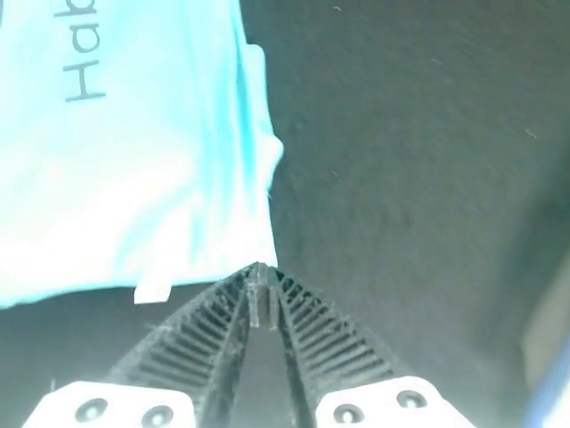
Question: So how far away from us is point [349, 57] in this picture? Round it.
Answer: 8 inches

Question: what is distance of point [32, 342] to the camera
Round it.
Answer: 8 inches

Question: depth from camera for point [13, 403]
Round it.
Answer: 8 inches

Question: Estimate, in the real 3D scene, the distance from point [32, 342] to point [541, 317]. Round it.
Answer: 11 inches

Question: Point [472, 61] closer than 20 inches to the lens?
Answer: yes

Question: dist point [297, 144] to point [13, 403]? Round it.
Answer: 8 inches

